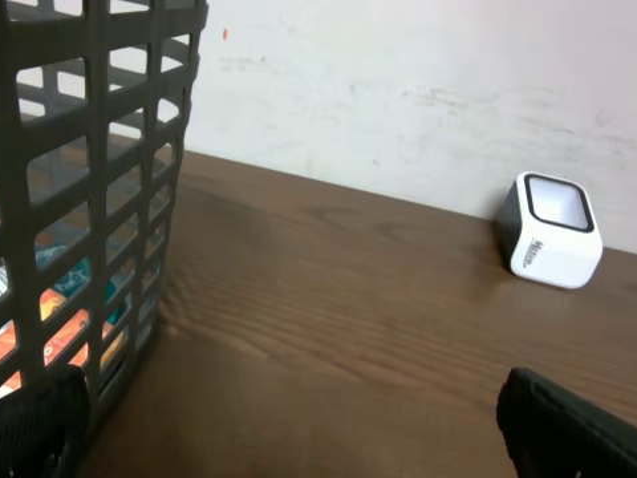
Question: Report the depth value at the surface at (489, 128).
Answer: 54.2cm.

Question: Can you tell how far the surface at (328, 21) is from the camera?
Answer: 51.3cm.

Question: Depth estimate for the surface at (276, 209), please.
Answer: 51.4cm.

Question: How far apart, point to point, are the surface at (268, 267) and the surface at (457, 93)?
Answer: 31.7cm.

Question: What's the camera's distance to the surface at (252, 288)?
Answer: 38.3cm.

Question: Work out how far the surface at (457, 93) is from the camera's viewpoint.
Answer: 52.9cm.

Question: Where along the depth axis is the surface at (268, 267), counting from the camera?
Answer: 41.5cm.

